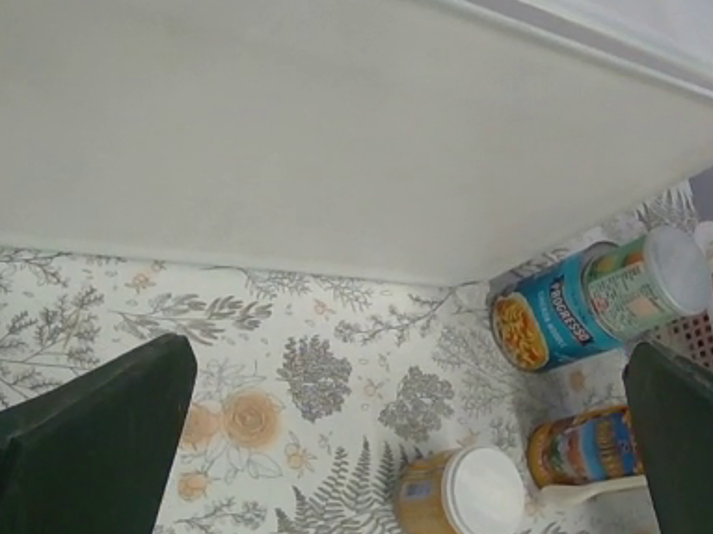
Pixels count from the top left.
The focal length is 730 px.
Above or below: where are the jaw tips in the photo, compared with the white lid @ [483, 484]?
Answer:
above
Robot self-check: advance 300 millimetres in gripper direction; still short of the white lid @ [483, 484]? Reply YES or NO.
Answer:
NO
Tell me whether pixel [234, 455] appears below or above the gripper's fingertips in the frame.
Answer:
below
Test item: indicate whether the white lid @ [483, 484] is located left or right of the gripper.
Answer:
right
